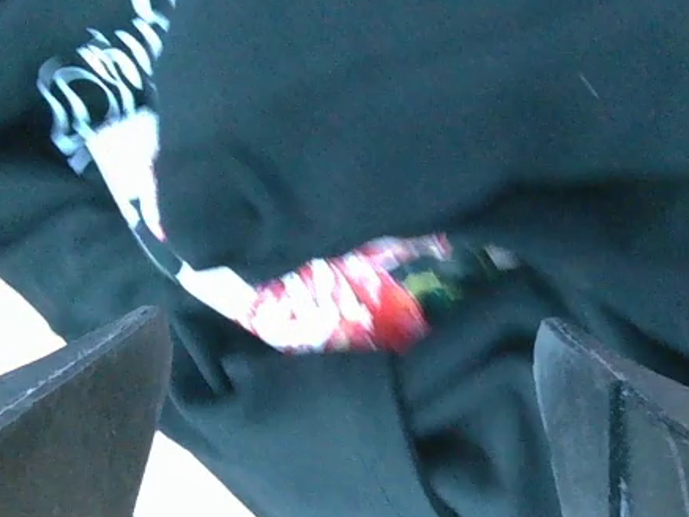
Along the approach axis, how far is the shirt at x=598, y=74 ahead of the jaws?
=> Looks like 0.038m.
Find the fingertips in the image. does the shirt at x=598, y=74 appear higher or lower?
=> The shirt at x=598, y=74 is higher in the image.
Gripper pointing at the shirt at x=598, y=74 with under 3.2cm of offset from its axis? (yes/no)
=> No
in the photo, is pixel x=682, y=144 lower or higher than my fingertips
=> Pixel x=682, y=144 is higher in the photo.
